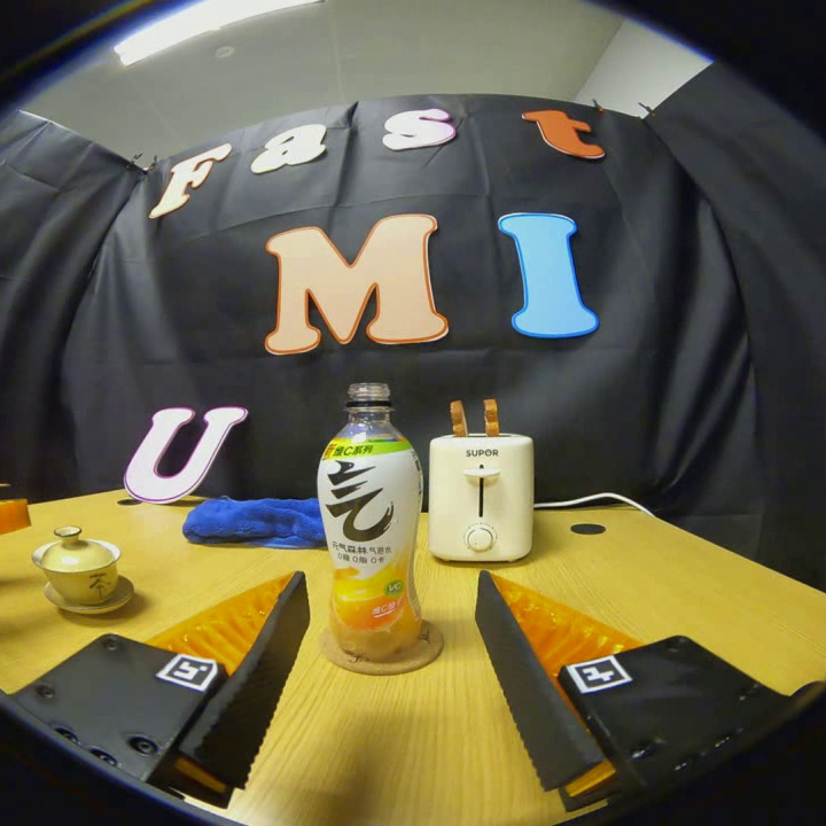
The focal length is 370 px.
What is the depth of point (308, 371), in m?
0.72
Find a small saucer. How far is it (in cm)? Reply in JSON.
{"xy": [123, 592], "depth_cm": 22.5}
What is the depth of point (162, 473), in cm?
75.1
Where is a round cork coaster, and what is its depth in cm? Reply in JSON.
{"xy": [419, 655], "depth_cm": 21.5}
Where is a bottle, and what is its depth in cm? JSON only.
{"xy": [368, 480], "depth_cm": 19.9}
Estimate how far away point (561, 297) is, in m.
0.62
